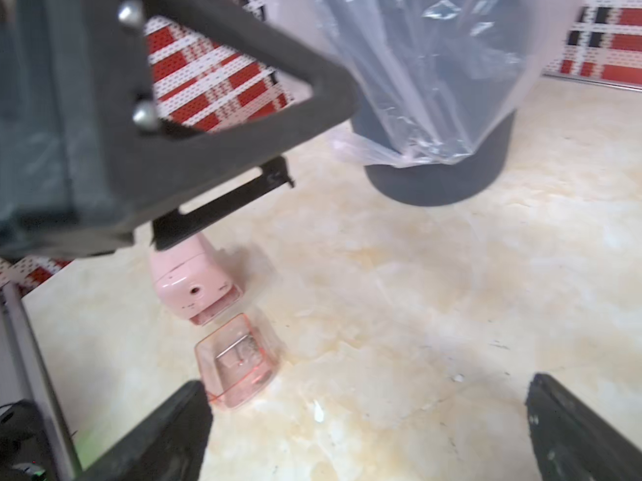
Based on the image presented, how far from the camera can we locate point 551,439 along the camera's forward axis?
3.17 inches

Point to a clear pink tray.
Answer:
[235, 369]

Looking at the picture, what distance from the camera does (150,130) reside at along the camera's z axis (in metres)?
0.08

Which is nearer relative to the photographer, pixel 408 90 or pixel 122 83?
pixel 122 83

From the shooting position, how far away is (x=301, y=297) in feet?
1.20

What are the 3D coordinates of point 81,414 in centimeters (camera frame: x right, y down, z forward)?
(-22.6, 15.3, 36.2)

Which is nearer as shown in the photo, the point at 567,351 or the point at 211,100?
the point at 567,351

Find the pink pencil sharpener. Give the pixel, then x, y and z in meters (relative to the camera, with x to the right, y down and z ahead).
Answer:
(194, 279), at (-0.113, 0.032, 0.325)

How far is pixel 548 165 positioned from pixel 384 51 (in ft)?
0.91

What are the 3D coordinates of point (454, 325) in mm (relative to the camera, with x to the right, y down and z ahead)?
(123, 72, 294)

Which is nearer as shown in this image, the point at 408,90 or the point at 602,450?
the point at 602,450

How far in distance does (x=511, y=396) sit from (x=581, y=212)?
0.677 ft

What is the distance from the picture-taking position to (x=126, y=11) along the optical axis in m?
0.08

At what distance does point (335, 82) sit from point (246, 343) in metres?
0.29

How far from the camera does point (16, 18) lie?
0.07 meters

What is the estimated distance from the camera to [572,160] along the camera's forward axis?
363 mm

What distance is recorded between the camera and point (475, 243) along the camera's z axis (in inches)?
13.28

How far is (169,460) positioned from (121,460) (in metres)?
0.02

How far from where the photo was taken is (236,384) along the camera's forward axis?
1.047 feet
